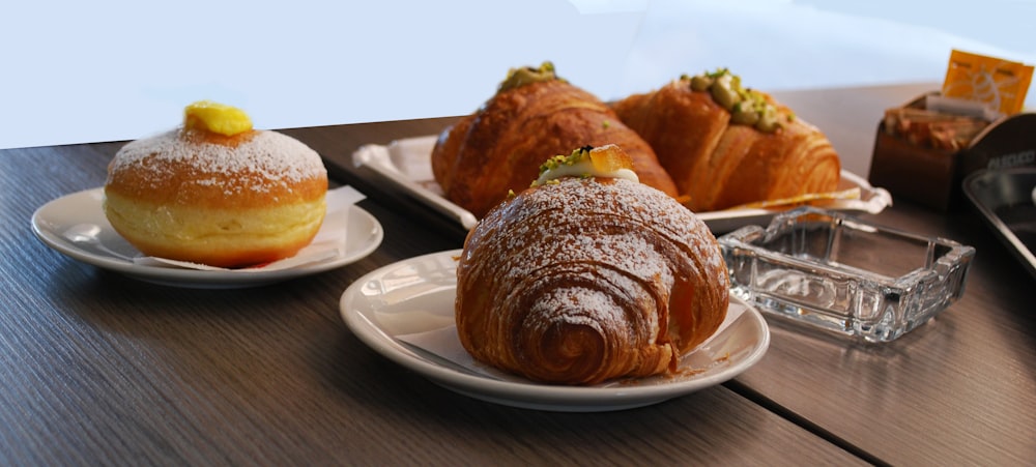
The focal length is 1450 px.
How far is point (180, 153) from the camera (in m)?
0.606
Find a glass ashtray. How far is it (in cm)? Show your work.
Position in the image: (845, 273)
Edge pixels: (723, 257), (963, 286)
Size in the image = sqrt((963 - 723)^2 + (286 - 257)^2) = 242 px
Actual size: about 10.4 cm
Distance from the camera = focal length * actual size / size in the image = 1450 * 10.4 / 242 = 62.3 cm
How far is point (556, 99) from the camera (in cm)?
78.9
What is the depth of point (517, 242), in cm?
52.3
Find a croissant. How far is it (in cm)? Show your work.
Position in the image: (590, 282)
Edge pixels: (457, 292), (726, 271)
Size in the image = sqrt((726 - 457)^2 + (292 - 271)^2) = 270 px
Actual size: about 9.7 cm
Distance from the camera = focal length * actual size / size in the image = 1450 * 9.7 / 270 = 52.1 cm
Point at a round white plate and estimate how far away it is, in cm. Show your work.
Position in the image: (433, 312)
Edge pixels: (343, 315), (756, 361)
Size in the image = sqrt((756 - 343)^2 + (361 - 315)^2) = 416 px
Actual size: about 15.6 cm
Distance from the camera = focal length * actual size / size in the image = 1450 * 15.6 / 416 = 54.4 cm
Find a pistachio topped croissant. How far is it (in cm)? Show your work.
Position in the image: (529, 139)
Edge pixels: (432, 155), (635, 133)
Size in the image = sqrt((635 - 432)^2 + (155 - 133)^2) = 204 px
Actual size: about 11.0 cm
Distance from the camera = focal length * actual size / size in the image = 1450 * 11.0 / 204 = 78.2 cm
